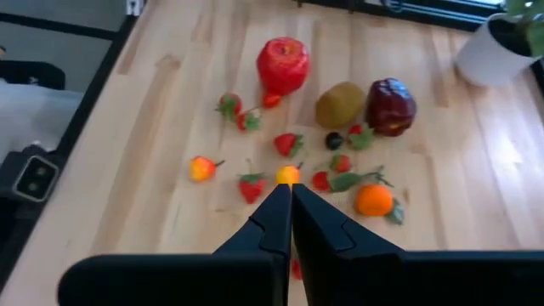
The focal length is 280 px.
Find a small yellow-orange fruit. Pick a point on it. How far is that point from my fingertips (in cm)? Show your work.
Where the fingertips would meet: pixel (296, 199), depth ≈ 10.9 cm
Small yellow-orange fruit: pixel (289, 173), depth ≈ 34.2 cm
Forward = object depth - fingertip depth = 34.2 - 10.9 = 23.3 cm
Right of the fingertips ≈ 1.4 cm
Down from the fingertips ≈ 0.8 cm
Total distance = √(forward² + right² + down²) = √(23.3² + 1.4² + 0.8²) = 23.4 cm
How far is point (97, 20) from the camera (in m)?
1.49
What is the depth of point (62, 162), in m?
0.34
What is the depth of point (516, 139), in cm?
43.5
